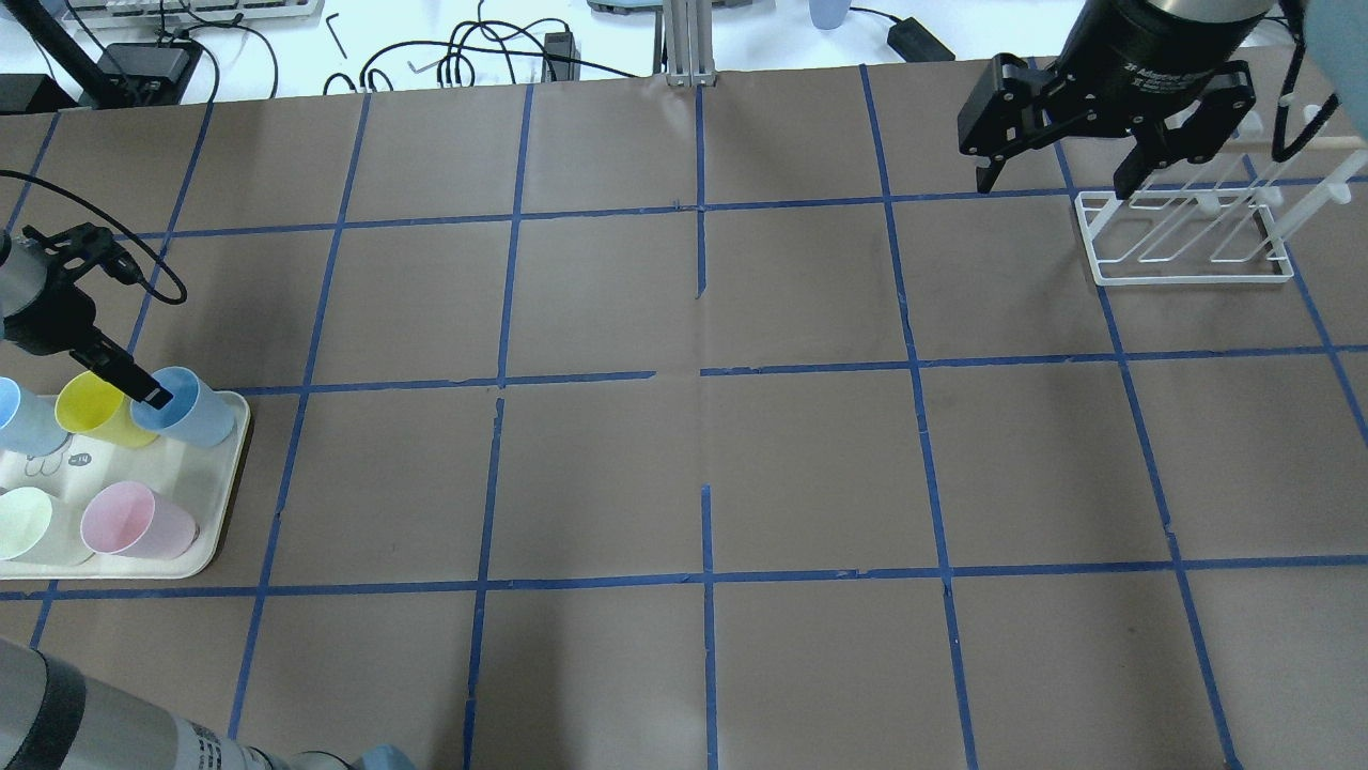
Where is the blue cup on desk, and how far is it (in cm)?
(825, 14), 118.4 cm
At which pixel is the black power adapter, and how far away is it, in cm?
(907, 39), 116.8 cm
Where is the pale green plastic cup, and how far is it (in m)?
(36, 526), 0.796 m
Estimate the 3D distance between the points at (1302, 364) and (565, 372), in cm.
84.7
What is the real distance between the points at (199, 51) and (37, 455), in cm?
75.9
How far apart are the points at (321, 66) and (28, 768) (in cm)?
118.9
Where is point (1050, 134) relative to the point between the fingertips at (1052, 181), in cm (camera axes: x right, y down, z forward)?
-3.5, -0.9, -6.8
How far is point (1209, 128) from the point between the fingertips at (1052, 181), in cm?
9.4
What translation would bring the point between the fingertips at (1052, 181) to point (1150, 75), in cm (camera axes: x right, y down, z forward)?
-2.0, -1.4, -14.0
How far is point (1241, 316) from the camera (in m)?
0.877
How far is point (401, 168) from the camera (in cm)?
103.9
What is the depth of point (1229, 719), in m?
0.709
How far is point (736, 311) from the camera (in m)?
0.913
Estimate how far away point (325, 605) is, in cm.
79.7
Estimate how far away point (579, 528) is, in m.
0.817
